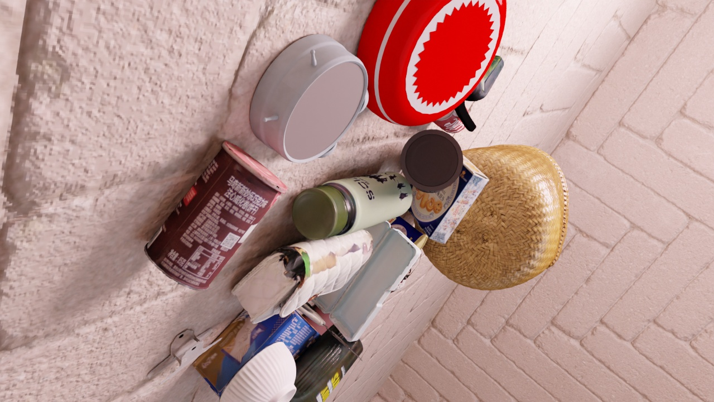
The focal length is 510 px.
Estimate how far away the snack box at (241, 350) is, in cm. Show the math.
Edge pixels: (209, 386), (297, 312)
Actual size across the view ≈ 18.5 cm
Apparent size = √((297 − 209)² + (386 − 312)²) = 115 px
Distance from the camera = focal length × actual size ÷ apparent size = 510 × 18.5 ÷ 115 = 82.0 cm
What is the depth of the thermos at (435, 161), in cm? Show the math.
Edge pixels: (431, 129), (431, 192)
Actual size across the view ≈ 9.8 cm
Apparent size = 192 − 129 = 63 px
Distance from the camera = focal length × actual size ÷ apparent size = 510 × 9.8 ÷ 63 = 79.3 cm
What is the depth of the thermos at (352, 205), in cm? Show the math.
Edge pixels: (291, 216), (412, 188)
Actual size across the view ≈ 17.6 cm
Apparent size = √((412 − 291)² + (216 − 188)²) = 124 px
Distance from the camera = focal length × actual size ÷ apparent size = 510 × 17.6 ÷ 124 = 72.4 cm
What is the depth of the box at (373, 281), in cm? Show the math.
Edge pixels: (402, 233), (332, 323)
Actual size across the view ≈ 19.0 cm
Apparent size = √((402 − 332)² + (323 − 233)²) = 114 px
Distance from the camera = focal length × actual size ÷ apparent size = 510 × 19.0 ÷ 114 = 85.0 cm
